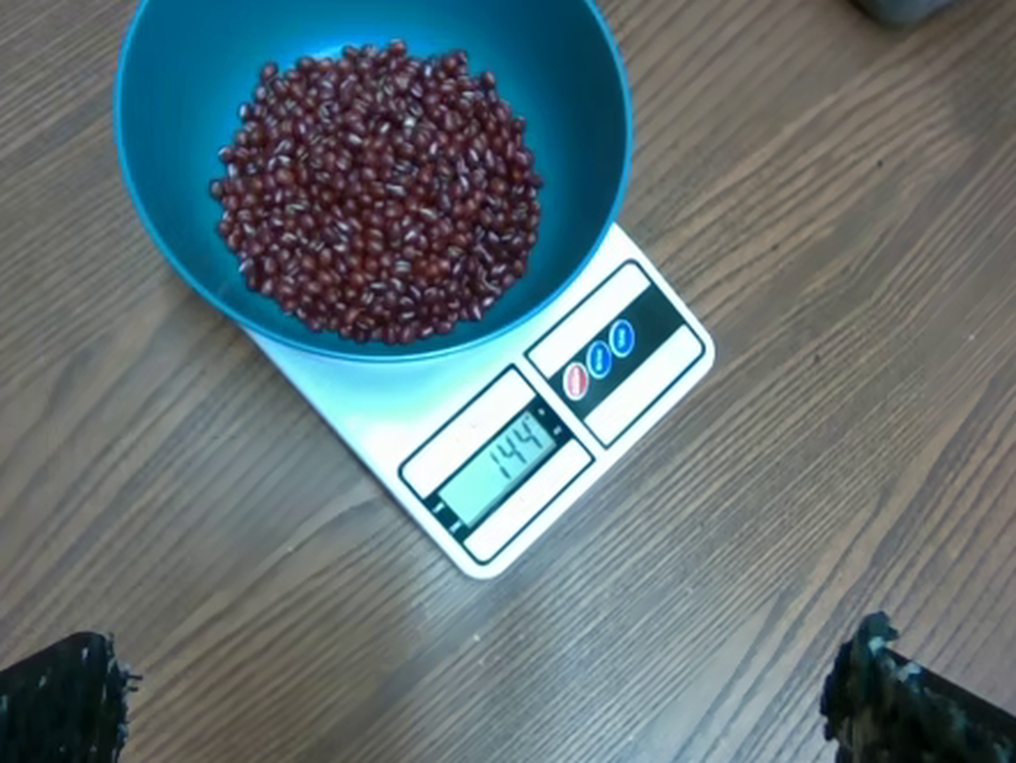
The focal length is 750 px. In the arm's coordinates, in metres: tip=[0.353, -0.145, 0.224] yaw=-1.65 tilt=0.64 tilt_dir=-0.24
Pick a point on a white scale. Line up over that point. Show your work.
White scale: pixel (493, 426)
Spot straight below the gripper: (421, 583)
Offset right in the picture ≈ 0.028 m
Offset up in the picture ≈ 0.065 m
Picture right, in the arm's axes = (cos(yaw), sin(yaw)) = (cos(-1.65), sin(-1.65)) = (-0.079, -0.997)
Picture up, in the arm's axes = (-sin(yaw), cos(yaw)) = (0.997, -0.079)
Move = offset right × picture right + offset up × picture up = 0.028 × (-0.079, -0.997) + 0.065 × (0.997, -0.079) = (0.063, -0.033) m
Goal = tip + move = (0.353, -0.145) + (0.063, -0.033) = (0.416, -0.178) m
Length of the move = √(0.063² + (-0.033)²) = 0.071 m
Already lined up (within 0.02 m)? 0.071 ≥ 0.02, so no
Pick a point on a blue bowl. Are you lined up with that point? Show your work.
Blue bowl: pixel (201, 47)
Spot straight below the gripper: (421, 583)
Offset right in the picture ≈ -0.086 m
Offset up in the picture ≈ 0.190 m
Picture right, in the arm's axes = (cos(yaw), sin(yaw)) = (cos(-1.65), sin(-1.65)) = (-0.079, -0.997)
Picture up, in the arm's axes = (-sin(yaw), cos(yaw)) = (0.997, -0.079)
Move = offset right × picture right + offset up × picture up = -0.086 × (-0.079, -0.997) + 0.190 × (0.997, -0.079) = (0.196, 0.071) m
Goal = tip + move = (0.353, -0.145) + (0.196, 0.071) = (0.549, -0.074) m
Length of the move = √(0.196² + 0.071²) = 0.208 m
Lined up (within 0.02 m)? 0.208 ≥ 0.02, so no
